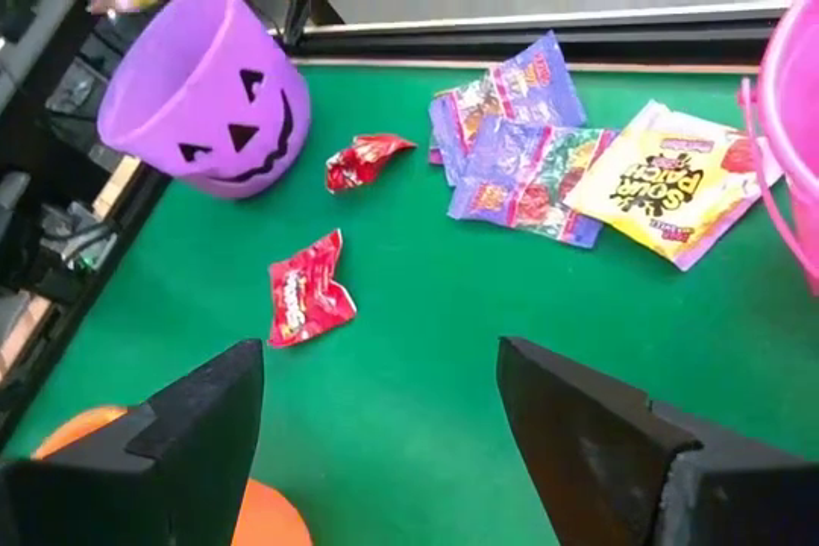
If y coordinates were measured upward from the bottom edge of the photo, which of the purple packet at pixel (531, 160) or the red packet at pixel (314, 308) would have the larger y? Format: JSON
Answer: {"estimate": "the purple packet"}
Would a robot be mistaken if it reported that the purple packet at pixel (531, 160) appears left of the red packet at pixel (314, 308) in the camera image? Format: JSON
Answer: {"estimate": "yes"}
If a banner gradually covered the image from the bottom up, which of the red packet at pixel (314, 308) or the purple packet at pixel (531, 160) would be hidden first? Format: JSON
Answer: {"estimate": "the red packet"}
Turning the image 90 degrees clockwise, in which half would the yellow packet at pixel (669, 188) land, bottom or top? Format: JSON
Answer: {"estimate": "bottom"}
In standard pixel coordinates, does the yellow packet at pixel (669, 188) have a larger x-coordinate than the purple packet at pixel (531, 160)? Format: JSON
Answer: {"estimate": "yes"}
